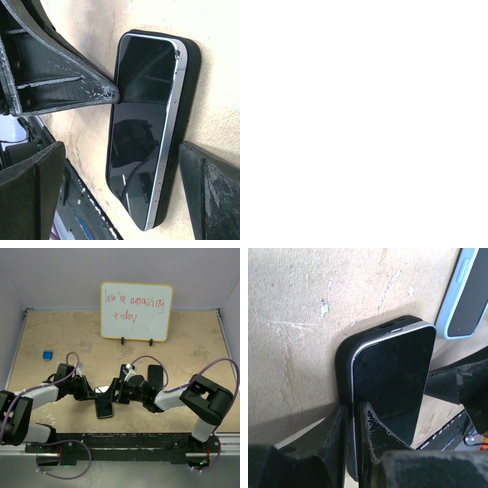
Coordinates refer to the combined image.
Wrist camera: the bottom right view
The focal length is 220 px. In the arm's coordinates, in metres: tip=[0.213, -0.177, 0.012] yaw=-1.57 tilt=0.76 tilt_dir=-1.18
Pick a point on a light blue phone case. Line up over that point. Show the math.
Light blue phone case: at (470, 293)
Where the gripper would land: (345, 400)
Gap right in the picture ~ 0.124 m
Gap up in the picture ~ 0.059 m
Picture right, in the arm's axes = (cos(yaw), sin(yaw)) = (cos(-1.57), sin(-1.57)) = (0.001, -1.000)
Picture up, in the arm's axes = (-sin(yaw), cos(yaw)) = (1.000, 0.001)
Move = gap right * picture right + gap up * picture up = 0.124 * (0.001, -1.000) + 0.059 * (1.000, 0.001) = (0.059, -0.124) m
Target = tip + move = (0.213, -0.177) + (0.059, -0.124) = (0.272, -0.301) m
Length of the move = sqrt(0.059**2 + (-0.124)**2) = 0.137 m
Lined up already (within 0.02 m)? 0.137 >= 0.02, so no
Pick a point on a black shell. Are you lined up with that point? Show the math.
Black shell: at (342, 361)
Where the gripper would land: (345, 400)
Gap right in the picture ~ -0.007 m
Gap up in the picture ~ 0.037 m
Picture right, in the arm's axes = (cos(yaw), sin(yaw)) = (cos(-1.57), sin(-1.57)) = (0.001, -1.000)
Picture up, in the arm's axes = (-sin(yaw), cos(yaw)) = (1.000, 0.001)
Move = gap right * picture right + gap up * picture up = -0.007 * (0.001, -1.000) + 0.037 * (1.000, 0.001) = (0.037, 0.007) m
Target = tip + move = (0.213, -0.177) + (0.037, 0.007) = (0.250, -0.170) m
Length of the move = sqrt(0.037**2 + 0.007**2) = 0.038 m
Lined up (within 0.02 m)? 0.038 >= 0.02, so no
